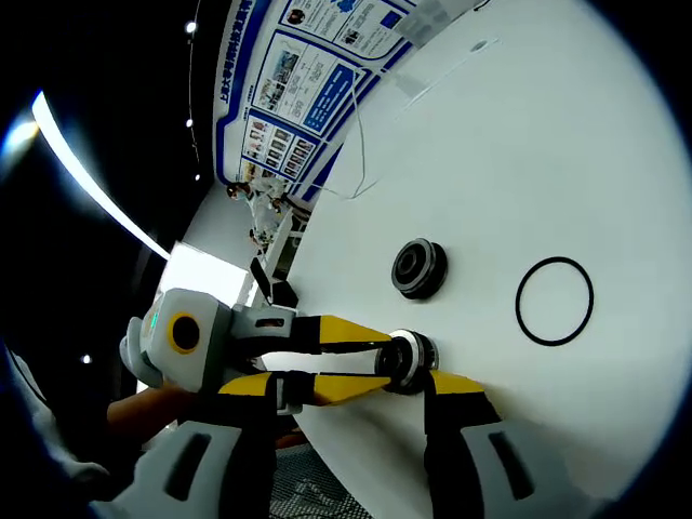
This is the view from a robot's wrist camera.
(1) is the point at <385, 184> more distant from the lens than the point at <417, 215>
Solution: Yes.
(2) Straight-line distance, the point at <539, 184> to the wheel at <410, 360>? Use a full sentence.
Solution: A straight line from the point at <539, 184> to the wheel at <410, 360> would be 13.6 cm long.
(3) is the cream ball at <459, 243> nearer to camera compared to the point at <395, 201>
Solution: I can't find the cream ball in this picture.
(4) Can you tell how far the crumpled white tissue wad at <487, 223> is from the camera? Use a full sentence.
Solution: I can't see the crumpled white tissue wad here.
